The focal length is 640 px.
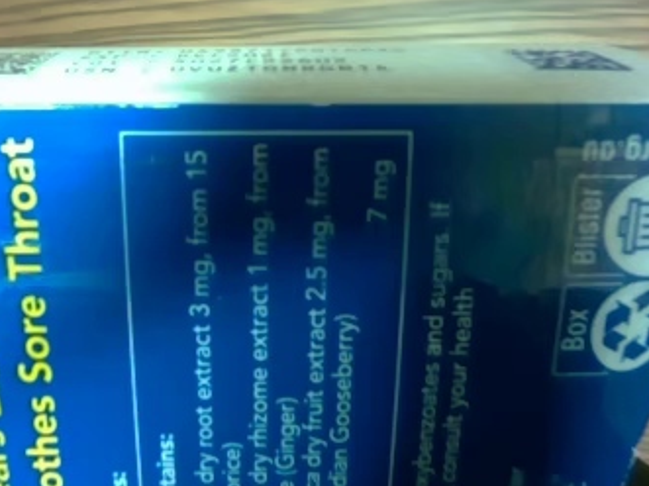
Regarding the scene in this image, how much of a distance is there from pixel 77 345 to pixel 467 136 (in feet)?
0.129

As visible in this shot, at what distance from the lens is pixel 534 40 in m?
0.333

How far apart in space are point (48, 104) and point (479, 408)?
4.9 centimetres

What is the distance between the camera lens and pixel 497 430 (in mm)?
66

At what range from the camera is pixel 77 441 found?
6.1 cm

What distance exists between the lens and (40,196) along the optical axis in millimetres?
52

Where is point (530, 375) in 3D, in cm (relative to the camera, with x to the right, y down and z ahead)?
(1.9, 1.2, 6.4)

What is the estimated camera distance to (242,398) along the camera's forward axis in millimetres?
61

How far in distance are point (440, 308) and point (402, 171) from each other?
0.014 metres

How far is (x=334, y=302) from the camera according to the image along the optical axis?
0.059m

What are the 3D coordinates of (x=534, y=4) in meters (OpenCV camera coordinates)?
(0.107, -0.123, 0.331)

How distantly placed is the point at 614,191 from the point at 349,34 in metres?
0.303

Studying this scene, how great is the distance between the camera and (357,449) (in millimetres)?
65

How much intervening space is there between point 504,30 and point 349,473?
31.2 centimetres

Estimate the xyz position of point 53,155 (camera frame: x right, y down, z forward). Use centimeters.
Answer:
(-2.3, -0.7, 5.1)

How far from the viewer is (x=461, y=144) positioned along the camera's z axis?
54mm

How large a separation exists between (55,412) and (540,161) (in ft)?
0.164

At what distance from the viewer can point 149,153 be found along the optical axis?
51 millimetres
